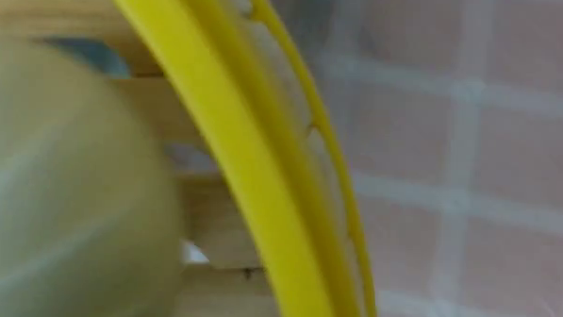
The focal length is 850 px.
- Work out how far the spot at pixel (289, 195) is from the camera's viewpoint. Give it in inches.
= 3.1
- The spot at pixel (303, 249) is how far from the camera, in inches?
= 3.2
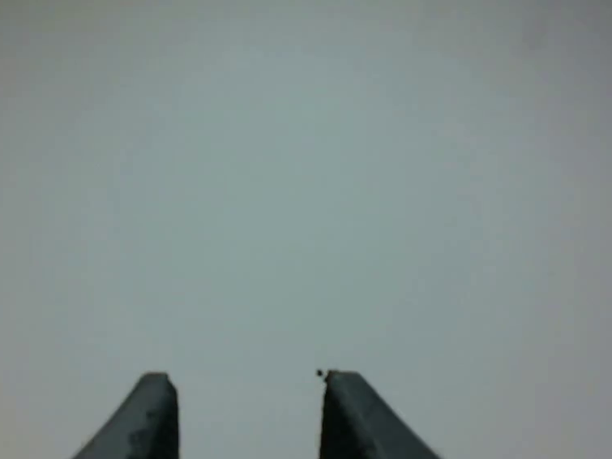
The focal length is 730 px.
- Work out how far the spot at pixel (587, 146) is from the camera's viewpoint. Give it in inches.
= 19.1
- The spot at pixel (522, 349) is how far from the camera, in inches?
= 16.7
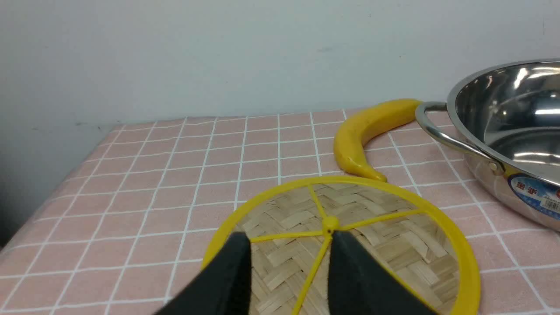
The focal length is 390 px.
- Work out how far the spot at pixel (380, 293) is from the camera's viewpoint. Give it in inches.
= 3.2
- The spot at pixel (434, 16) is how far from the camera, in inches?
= 20.2
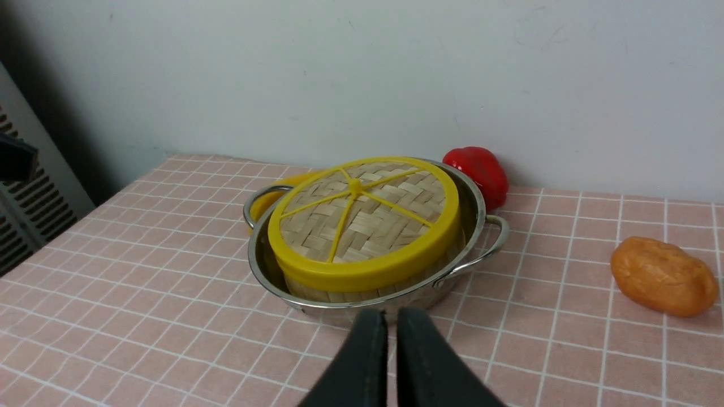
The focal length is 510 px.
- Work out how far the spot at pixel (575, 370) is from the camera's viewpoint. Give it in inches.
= 18.1
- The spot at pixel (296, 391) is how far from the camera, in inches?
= 20.0
